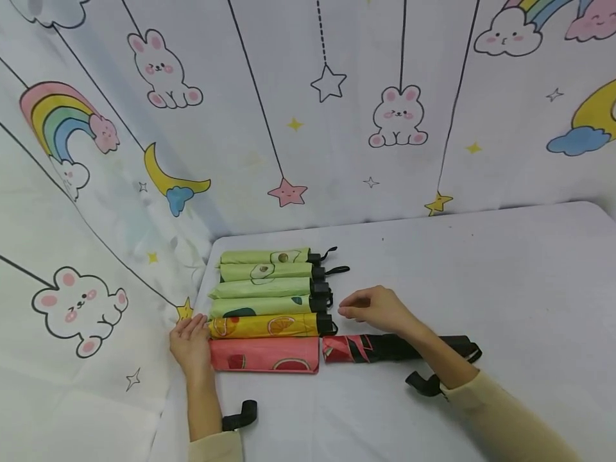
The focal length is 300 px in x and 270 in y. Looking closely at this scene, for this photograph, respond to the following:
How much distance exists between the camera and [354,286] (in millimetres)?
708

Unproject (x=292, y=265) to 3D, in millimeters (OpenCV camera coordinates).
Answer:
(-38, 90, 712)

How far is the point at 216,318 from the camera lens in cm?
65.7

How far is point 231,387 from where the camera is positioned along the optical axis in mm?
591

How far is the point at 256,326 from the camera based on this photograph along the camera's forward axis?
62.2cm

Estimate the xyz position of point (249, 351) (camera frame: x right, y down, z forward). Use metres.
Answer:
(-0.118, 0.269, 0.605)

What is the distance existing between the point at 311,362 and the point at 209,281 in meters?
0.35

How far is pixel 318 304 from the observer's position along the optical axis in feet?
2.13

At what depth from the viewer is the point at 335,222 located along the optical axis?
85.4cm

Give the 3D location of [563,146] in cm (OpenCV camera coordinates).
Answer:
(54.6, -20.1, 66.6)

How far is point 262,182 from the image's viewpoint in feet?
2.44

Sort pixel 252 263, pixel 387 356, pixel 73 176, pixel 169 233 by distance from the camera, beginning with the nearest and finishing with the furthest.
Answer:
pixel 73 176 → pixel 387 356 → pixel 169 233 → pixel 252 263

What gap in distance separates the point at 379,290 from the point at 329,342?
0.15 m

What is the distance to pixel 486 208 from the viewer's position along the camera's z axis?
805mm

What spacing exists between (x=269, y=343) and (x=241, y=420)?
0.15 metres

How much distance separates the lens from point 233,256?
2.617 ft

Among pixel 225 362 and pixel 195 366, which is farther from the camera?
pixel 225 362

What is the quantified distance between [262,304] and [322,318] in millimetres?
133

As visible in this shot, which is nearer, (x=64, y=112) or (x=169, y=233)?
(x=64, y=112)

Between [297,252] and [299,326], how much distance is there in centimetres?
21.0

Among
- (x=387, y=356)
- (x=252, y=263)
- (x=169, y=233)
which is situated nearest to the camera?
(x=387, y=356)

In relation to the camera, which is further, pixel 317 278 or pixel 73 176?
pixel 317 278

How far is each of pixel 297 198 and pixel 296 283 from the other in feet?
0.82
